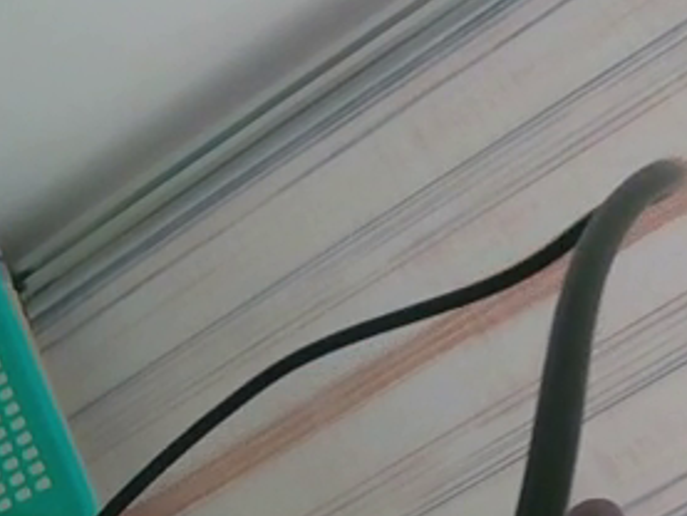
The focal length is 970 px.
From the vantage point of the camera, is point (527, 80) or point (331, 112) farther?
point (331, 112)

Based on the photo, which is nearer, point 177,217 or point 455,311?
point 455,311

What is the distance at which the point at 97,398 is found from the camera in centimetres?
90.8

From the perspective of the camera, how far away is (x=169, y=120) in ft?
3.060

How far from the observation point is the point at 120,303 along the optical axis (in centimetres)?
92.2

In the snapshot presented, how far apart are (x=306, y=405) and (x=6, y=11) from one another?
1.245 feet

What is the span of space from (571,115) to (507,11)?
0.112 meters

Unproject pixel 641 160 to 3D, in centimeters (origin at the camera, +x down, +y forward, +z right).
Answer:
(-7.9, 77.3, 24.0)

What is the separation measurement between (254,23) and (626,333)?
422 millimetres

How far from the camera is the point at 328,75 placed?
2.871ft

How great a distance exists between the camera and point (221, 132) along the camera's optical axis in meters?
0.903

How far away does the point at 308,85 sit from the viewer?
881mm

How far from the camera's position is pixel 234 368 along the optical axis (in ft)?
2.828

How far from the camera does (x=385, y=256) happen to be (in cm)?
83.4

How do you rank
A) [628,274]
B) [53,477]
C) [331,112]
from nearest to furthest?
[53,477] → [628,274] → [331,112]

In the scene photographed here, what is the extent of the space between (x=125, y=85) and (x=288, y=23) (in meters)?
0.155

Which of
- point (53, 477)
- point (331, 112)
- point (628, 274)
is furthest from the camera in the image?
point (331, 112)

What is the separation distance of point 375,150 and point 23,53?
291mm

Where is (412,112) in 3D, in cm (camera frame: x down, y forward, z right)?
(-12.4, 85.5, 6.2)

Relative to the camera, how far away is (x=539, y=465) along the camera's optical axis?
2.73 inches

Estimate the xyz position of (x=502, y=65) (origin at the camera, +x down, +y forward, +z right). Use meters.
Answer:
(-0.162, 0.835, 0.136)

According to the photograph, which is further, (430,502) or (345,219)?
(345,219)

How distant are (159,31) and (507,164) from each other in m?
0.309
